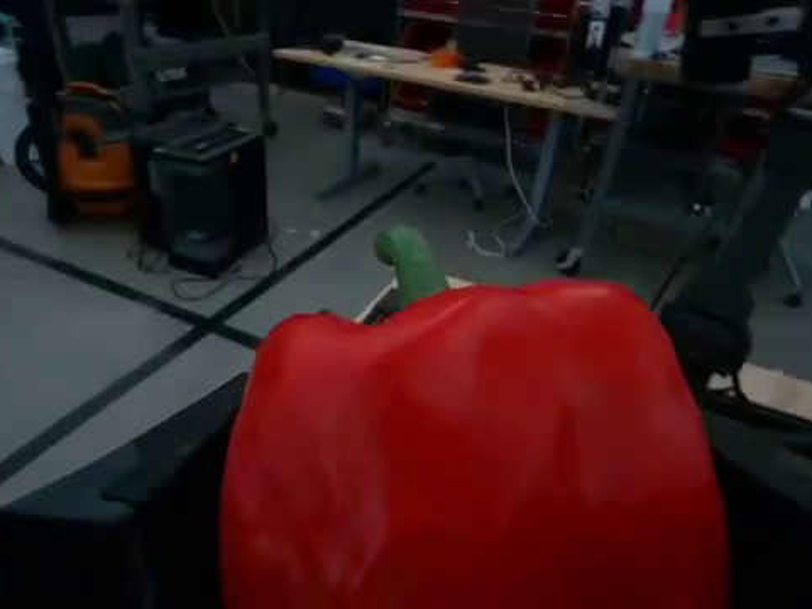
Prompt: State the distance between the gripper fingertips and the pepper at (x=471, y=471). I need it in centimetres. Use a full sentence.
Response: The gap from the gripper tips to the pepper at (x=471, y=471) is around 4.6 centimetres.

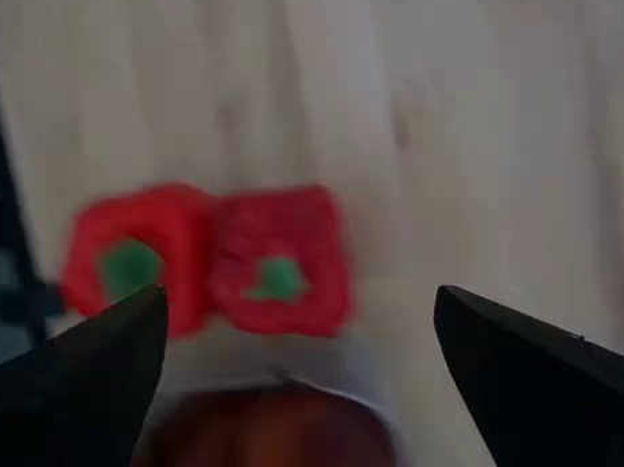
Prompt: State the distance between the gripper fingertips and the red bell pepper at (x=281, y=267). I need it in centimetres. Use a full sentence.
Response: The gap from the gripper tips to the red bell pepper at (x=281, y=267) is around 6.6 centimetres.

